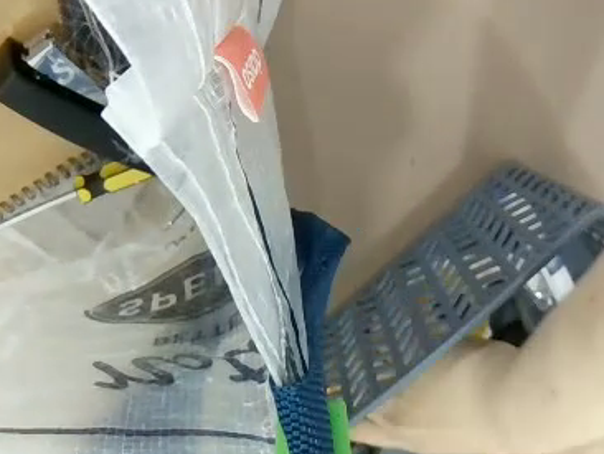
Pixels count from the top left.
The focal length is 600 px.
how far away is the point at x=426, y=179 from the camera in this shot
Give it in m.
0.363 m.

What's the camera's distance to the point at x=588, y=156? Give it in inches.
14.2 in.

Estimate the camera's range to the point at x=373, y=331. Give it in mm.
326 mm.

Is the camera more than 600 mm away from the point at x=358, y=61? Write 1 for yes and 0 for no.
0

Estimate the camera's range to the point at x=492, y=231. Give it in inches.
12.3 in.

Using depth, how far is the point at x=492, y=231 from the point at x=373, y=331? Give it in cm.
8.5 cm.

